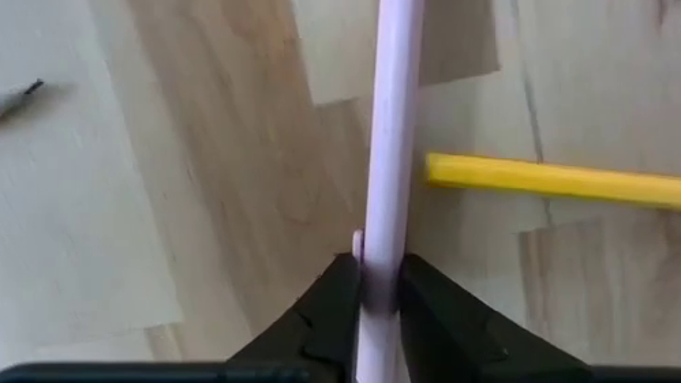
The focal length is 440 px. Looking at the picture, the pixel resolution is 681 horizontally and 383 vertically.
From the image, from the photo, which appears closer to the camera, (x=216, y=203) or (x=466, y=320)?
(x=466, y=320)

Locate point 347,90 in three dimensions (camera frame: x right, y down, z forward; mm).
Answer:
(2, -23, 104)

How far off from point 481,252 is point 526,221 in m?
0.014

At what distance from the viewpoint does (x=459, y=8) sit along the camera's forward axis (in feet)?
0.326

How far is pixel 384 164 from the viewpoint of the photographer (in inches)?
3.85

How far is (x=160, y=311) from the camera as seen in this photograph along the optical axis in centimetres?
11.6

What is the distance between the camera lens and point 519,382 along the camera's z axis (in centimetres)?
5.1

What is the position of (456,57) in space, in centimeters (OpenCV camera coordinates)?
(2.7, -3.1, 10.2)

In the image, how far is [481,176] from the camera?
4.12 inches

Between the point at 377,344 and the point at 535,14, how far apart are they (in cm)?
8.5

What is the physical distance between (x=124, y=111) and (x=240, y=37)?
0.033 meters

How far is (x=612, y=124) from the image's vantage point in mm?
105

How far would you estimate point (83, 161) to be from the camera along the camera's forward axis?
10.7 cm

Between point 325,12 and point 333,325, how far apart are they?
6.8cm

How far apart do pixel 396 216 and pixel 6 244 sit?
9.9 centimetres

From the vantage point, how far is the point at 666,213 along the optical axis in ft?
0.359

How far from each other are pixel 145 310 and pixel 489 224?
0.092m

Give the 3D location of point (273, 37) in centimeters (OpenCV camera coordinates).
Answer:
(-1.5, -3.5, 10.1)

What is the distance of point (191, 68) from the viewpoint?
103mm

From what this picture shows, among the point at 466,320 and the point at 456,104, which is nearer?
the point at 466,320
